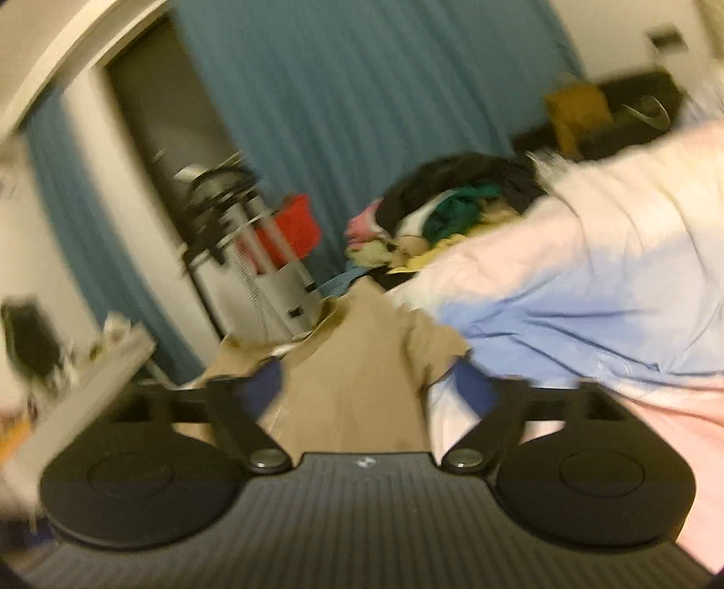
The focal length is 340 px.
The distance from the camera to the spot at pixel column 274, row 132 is 1.30 m.
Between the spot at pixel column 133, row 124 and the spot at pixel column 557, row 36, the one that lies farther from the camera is the spot at pixel column 133, row 124.
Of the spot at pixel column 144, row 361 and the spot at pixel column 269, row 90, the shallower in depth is the spot at pixel column 269, row 90.
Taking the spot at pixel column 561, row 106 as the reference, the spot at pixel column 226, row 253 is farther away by 0.52 m.
